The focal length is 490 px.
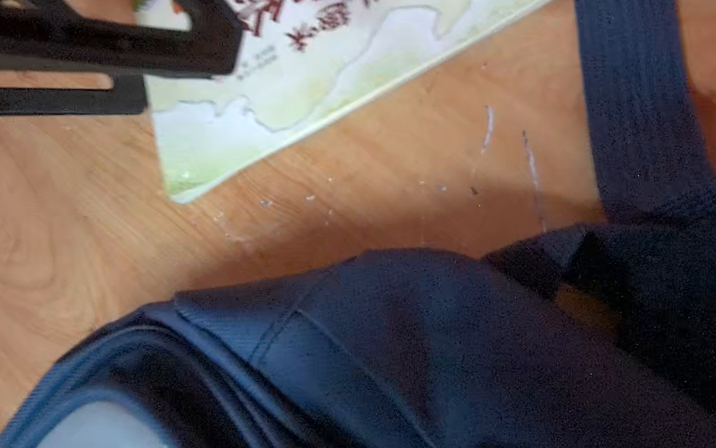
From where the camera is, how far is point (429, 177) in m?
0.160

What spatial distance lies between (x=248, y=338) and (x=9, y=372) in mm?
164

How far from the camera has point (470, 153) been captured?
0.514 ft

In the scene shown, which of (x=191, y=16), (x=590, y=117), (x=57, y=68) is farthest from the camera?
(x=590, y=117)

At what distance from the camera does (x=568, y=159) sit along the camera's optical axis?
0.147m

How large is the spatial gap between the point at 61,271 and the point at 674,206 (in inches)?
9.01

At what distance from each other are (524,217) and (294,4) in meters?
0.115

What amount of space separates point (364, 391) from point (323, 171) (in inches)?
3.36

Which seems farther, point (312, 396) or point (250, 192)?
point (250, 192)

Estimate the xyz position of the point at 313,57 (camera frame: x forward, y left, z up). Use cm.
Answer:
(18.2, 1.8, 5.9)

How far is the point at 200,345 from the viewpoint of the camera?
125 mm

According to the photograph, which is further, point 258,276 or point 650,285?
point 258,276

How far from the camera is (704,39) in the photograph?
14.1 centimetres

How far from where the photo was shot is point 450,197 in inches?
6.14

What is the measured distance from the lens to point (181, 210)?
19.2 centimetres

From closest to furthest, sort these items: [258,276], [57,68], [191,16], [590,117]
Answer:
[57,68]
[191,16]
[590,117]
[258,276]

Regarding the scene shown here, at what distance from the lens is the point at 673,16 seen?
5.68 inches

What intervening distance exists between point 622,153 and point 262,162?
0.116 m

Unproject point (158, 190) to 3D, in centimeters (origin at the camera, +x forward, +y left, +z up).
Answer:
(19.9, 8.5, 1.3)

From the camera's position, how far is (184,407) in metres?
0.123

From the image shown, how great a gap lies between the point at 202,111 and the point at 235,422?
124mm

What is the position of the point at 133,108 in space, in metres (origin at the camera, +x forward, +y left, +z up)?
(0.202, 0.098, 0.047)

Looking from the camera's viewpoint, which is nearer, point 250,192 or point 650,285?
point 650,285
